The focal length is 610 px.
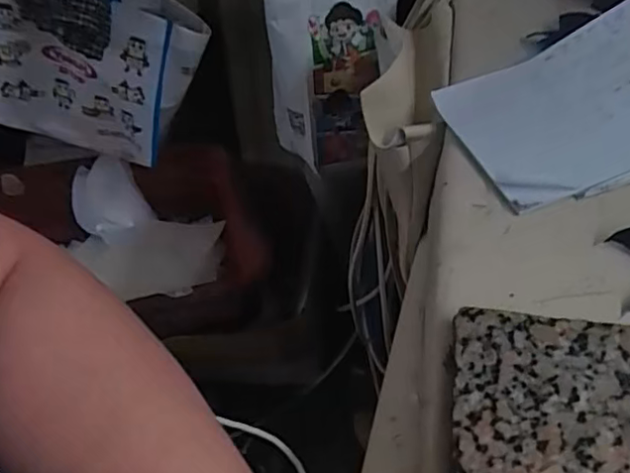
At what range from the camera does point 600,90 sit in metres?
0.455

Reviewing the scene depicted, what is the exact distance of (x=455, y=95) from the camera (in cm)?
46.1

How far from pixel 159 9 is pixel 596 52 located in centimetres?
47.1

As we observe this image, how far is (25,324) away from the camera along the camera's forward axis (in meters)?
0.241

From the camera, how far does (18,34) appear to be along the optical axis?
0.732m

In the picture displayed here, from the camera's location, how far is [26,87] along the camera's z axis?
0.786m

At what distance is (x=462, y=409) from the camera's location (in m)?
0.301

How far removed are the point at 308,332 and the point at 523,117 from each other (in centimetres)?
55.4

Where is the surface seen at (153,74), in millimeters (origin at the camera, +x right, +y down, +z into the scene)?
(-195, -196, 765)

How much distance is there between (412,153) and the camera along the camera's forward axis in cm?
49.0

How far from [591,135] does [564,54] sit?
9.4cm

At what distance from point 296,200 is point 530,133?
64.0cm

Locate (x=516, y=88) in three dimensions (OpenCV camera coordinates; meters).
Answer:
(0.155, -0.113, 0.465)

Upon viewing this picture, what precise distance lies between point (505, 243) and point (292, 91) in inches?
15.84

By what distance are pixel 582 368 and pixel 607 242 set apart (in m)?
0.101

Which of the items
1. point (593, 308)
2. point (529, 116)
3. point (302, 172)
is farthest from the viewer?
point (302, 172)

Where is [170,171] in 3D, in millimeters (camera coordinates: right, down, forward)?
(-238, -108, 1041)

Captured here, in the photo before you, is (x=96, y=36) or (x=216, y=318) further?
(x=216, y=318)

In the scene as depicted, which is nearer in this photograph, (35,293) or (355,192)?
(35,293)

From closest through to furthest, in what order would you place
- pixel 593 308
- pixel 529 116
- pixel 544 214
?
pixel 593 308 < pixel 544 214 < pixel 529 116

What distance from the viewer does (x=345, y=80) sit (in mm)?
717

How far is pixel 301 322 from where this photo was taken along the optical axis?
0.888m

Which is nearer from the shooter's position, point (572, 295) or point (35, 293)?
point (35, 293)
